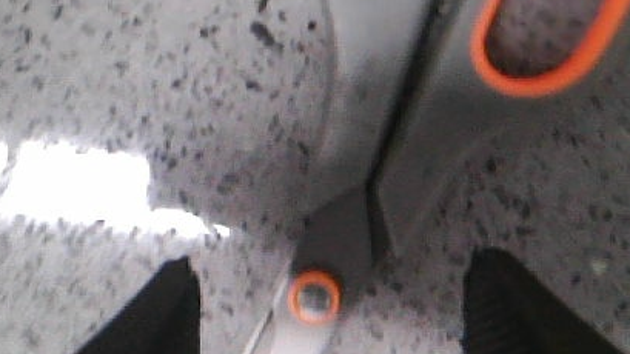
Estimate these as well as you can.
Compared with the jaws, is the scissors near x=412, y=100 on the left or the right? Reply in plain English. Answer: Looks like right.
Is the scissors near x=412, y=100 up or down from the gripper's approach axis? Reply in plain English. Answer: Go up.
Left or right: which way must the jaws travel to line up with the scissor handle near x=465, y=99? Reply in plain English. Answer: Right, I think.
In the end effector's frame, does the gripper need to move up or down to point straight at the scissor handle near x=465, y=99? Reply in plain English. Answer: Go up.
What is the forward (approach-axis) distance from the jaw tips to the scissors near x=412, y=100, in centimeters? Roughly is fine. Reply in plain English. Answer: Close to 4 cm.
